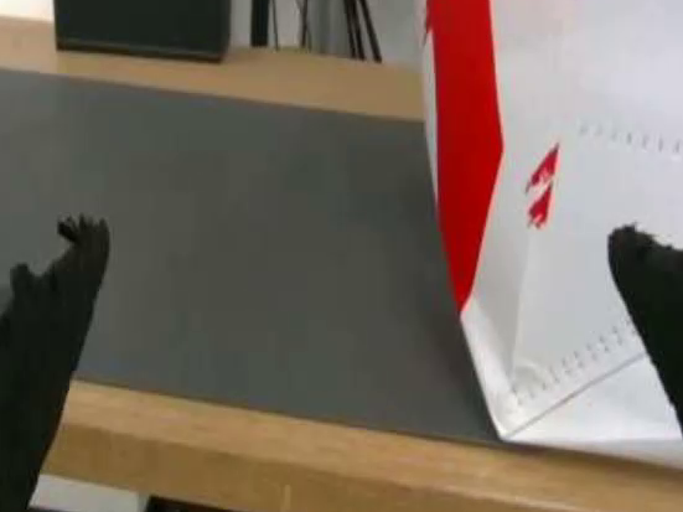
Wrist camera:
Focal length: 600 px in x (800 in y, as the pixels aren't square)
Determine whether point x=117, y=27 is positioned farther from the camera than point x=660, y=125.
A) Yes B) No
A
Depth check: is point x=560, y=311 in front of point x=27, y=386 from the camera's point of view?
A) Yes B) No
B
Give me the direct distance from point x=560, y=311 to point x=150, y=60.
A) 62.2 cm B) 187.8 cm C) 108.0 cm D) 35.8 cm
A
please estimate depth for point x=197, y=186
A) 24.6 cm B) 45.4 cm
B
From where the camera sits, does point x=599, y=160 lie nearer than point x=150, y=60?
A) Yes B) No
A
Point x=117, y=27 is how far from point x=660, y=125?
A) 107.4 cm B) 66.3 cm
B
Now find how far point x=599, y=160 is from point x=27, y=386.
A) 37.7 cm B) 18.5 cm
B
